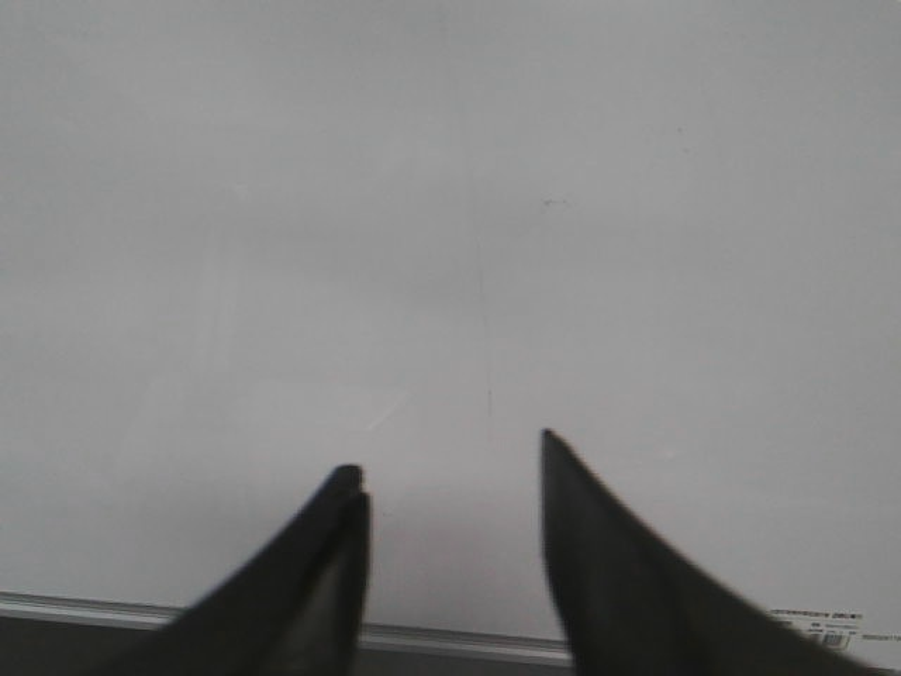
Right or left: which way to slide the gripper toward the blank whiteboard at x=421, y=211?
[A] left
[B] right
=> A
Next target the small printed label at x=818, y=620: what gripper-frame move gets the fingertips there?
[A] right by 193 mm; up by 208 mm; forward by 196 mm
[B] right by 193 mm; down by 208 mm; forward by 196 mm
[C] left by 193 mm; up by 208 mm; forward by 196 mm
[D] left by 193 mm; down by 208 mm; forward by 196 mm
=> B
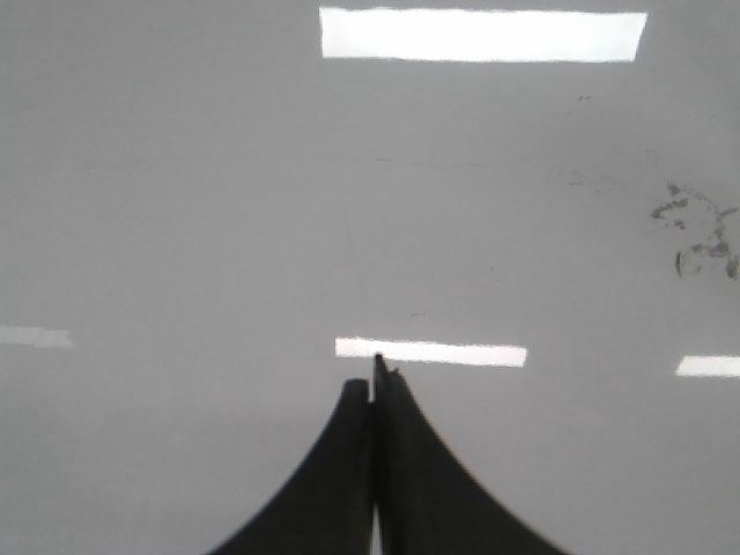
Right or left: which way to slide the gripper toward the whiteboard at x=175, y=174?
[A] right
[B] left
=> B
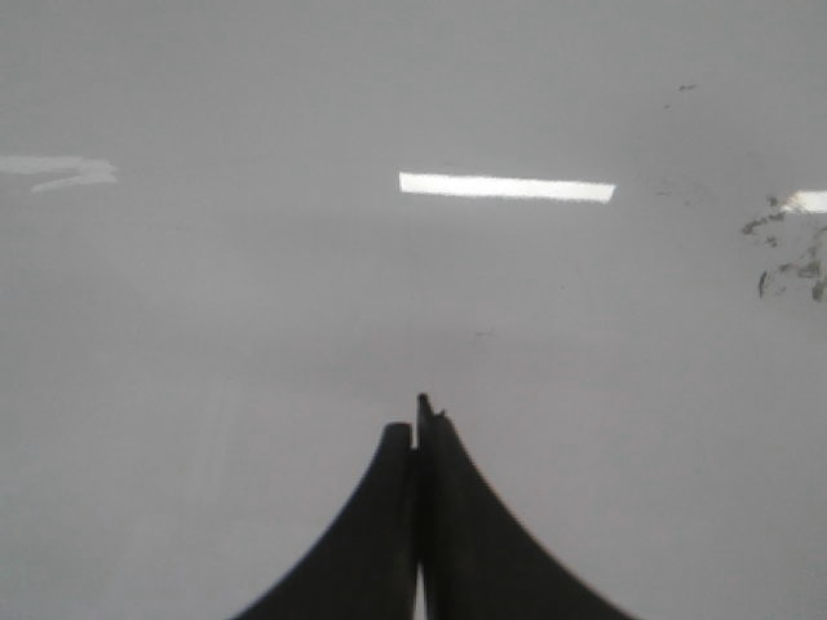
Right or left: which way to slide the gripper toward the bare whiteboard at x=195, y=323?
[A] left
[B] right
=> A
